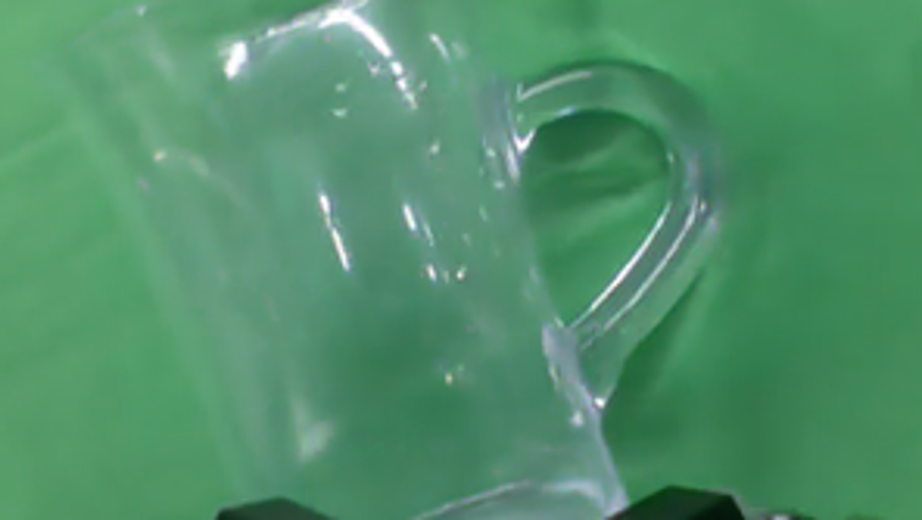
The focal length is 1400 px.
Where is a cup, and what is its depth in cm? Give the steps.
Position in the image: (300, 116)
Edge pixels: (184, 351), (707, 124)
Span in pixels = sqrt((707 - 184)^2 + (351 - 124)^2) = 570 px
True span: about 13.3 cm
Depth = focal length * true span / span in pixels = 1400 * 13.3 / 570 = 32.7 cm
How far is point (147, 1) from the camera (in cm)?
33.0
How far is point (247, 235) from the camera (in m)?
0.32
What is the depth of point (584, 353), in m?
0.31
